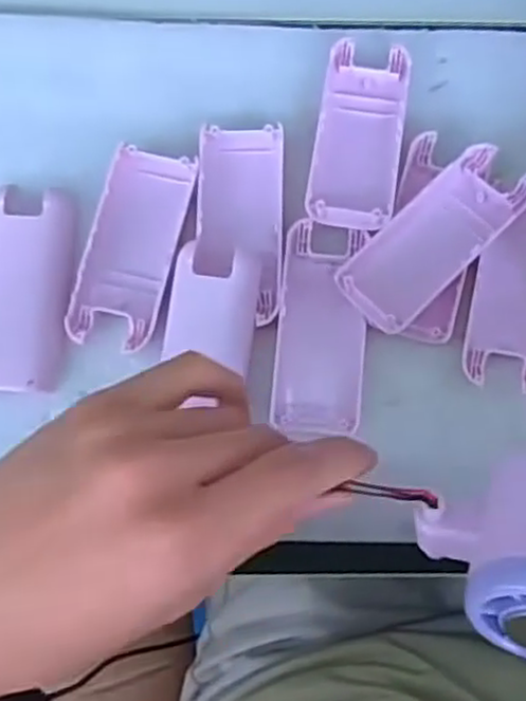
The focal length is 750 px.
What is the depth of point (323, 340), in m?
0.368
